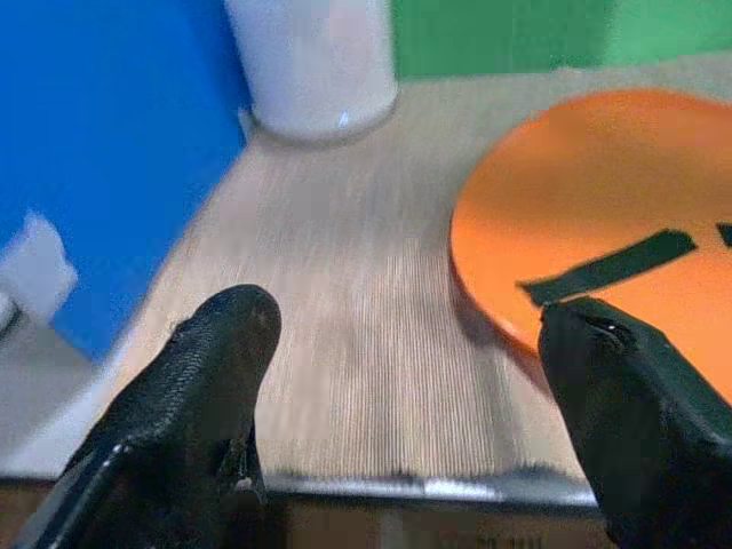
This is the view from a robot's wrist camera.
<question>Quick one: pixel 602,231 or pixel 594,104, which is farther out from the camera?</question>
<answer>pixel 594,104</answer>
<question>Pixel 619,455 is less than 0.1 metres from camera, true?</question>
<answer>yes</answer>
<question>Looking at this photo, would you say pixel 372,454 is nearer to the camera than pixel 263,372?</question>
<answer>no</answer>
<question>Depth estimate for pixel 439,94, please. Use meters.</question>
<answer>0.370 metres</answer>
<question>What depth does the camera see pixel 482,502 at? Use meters.</question>
<answer>0.167 metres</answer>
